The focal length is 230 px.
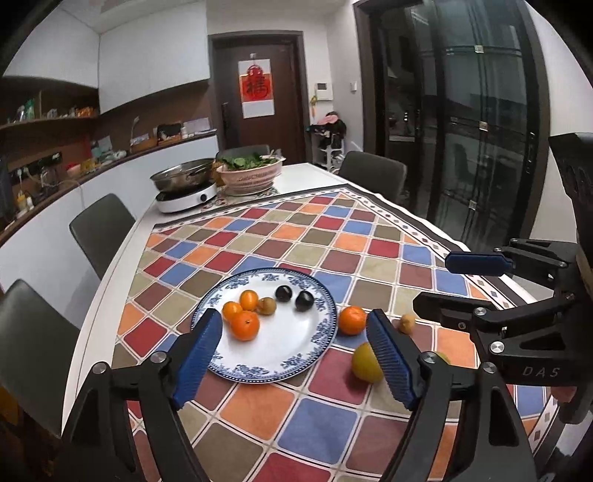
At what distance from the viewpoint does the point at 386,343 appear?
9.1cm

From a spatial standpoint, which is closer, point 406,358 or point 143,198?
point 406,358

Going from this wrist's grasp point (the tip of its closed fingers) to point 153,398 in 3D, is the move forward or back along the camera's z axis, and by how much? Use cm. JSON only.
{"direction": "back", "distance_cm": 7.6}

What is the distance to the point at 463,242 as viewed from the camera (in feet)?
3.982

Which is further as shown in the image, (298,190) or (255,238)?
(298,190)

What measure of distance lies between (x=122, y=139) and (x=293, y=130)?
1808 millimetres

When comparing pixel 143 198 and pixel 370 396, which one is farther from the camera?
pixel 143 198

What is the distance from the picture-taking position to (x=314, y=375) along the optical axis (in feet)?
0.811

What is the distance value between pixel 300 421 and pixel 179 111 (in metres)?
2.310

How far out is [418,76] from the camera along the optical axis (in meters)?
1.068

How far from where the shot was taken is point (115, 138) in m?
1.461

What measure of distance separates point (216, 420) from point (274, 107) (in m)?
2.562

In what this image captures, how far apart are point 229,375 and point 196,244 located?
0.382 meters

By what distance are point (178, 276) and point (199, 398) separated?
0.277 m

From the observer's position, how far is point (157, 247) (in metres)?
0.550

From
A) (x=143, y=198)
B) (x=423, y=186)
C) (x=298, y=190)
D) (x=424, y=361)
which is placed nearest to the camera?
(x=424, y=361)

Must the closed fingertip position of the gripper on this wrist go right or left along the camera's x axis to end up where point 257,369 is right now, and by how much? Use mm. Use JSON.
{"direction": "left", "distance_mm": 44}

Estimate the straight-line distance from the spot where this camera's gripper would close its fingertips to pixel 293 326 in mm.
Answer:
196

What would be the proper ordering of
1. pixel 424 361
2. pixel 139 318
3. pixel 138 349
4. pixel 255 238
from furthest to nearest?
pixel 255 238 > pixel 139 318 > pixel 138 349 > pixel 424 361

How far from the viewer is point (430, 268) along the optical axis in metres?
0.396

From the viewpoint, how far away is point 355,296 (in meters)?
0.355

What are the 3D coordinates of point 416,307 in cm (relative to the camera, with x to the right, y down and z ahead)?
(7.6, 3.4, 12.5)

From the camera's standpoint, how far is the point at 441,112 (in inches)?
40.94

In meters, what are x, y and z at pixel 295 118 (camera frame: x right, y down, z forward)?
(0.011, -1.477, 2.206)

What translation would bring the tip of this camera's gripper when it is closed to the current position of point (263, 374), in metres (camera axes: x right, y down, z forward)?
(-0.036, 0.110, 0.111)

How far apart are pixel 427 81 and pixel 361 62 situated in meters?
0.672

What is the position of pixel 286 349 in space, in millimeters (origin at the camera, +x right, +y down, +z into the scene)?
(-10, 127, 280)
